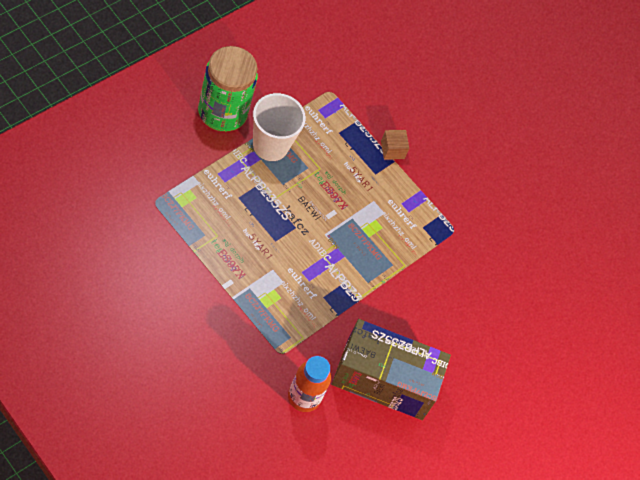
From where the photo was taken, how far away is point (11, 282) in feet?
6.316

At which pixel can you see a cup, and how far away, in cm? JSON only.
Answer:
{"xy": [276, 125], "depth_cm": 207.7}

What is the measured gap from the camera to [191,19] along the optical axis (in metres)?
3.043

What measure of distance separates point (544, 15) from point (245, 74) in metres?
0.527

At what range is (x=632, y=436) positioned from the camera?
6.505ft

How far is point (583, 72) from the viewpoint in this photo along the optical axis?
7.327 feet

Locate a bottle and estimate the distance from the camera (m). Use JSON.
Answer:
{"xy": [310, 384], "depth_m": 1.850}

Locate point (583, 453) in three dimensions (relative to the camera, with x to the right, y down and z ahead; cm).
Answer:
(33.9, 27.5, 195.9)

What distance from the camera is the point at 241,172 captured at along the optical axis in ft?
6.740

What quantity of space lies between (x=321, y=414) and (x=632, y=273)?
19.43 inches

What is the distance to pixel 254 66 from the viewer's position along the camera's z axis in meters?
1.997

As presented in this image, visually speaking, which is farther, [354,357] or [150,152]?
[150,152]

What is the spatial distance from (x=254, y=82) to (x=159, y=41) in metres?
1.041

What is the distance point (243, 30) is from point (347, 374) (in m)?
0.553

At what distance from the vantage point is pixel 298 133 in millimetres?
2010

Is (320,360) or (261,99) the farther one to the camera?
(261,99)

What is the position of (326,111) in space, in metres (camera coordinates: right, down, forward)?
(0.009, -0.179, 2.122)

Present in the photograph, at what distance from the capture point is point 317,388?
185.4 centimetres
